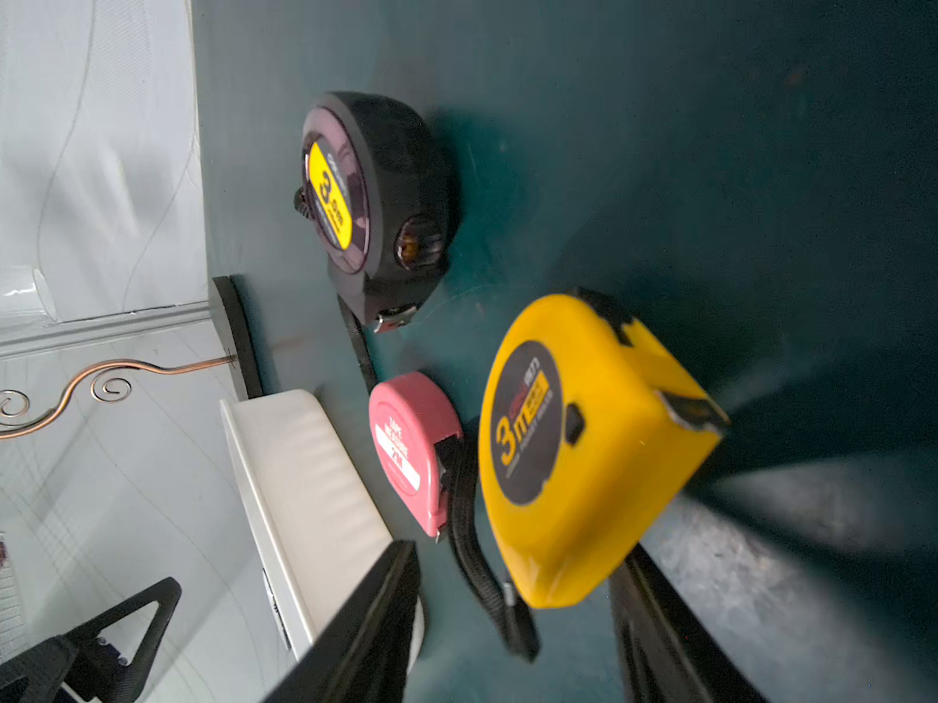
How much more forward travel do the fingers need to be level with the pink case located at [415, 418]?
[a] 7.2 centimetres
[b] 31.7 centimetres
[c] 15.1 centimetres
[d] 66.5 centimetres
[a]
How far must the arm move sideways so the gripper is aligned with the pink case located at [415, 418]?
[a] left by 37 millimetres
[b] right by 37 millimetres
[a]
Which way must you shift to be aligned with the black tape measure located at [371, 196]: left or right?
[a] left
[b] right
[a]
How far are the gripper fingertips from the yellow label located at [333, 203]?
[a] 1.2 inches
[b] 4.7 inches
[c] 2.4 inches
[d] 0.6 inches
[b]
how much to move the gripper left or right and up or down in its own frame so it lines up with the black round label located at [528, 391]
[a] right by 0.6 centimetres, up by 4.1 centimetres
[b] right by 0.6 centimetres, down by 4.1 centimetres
[a]
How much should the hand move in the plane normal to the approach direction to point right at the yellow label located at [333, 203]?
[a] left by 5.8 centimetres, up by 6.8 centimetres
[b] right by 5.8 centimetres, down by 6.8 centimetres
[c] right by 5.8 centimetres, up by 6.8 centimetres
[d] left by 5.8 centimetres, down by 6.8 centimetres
[a]
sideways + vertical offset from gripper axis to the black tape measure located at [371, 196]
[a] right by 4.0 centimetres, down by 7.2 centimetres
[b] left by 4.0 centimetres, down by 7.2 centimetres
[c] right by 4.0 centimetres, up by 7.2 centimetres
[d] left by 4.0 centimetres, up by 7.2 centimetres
[d]
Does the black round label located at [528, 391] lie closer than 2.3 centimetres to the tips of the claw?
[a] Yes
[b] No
[b]
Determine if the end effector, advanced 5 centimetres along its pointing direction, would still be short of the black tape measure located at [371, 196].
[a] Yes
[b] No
[a]
